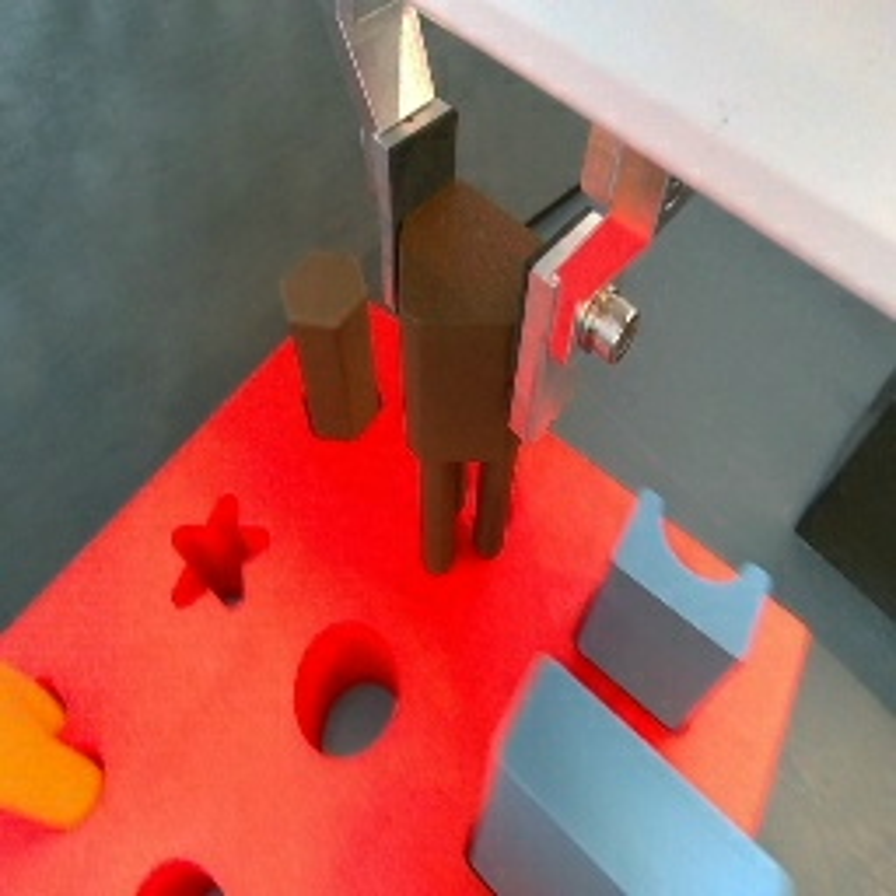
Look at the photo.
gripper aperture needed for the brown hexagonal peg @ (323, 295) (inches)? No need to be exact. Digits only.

1

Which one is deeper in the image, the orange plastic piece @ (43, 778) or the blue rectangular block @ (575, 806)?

orange plastic piece

